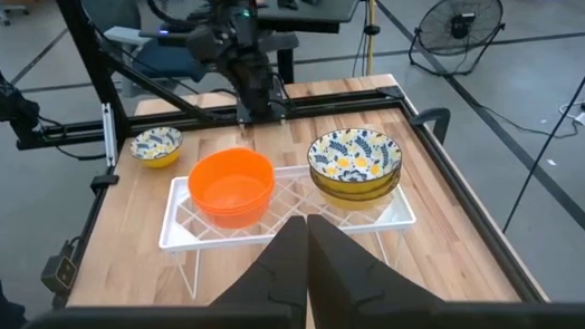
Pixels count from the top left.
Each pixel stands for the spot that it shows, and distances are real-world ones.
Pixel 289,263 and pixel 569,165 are 2.42 m apart.
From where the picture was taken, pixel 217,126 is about 0.94 m away.
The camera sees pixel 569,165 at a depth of 1.99 m.
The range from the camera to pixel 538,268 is 1.53 m.
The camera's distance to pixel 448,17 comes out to 2.68 m.
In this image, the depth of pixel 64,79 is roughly 2.98 m.
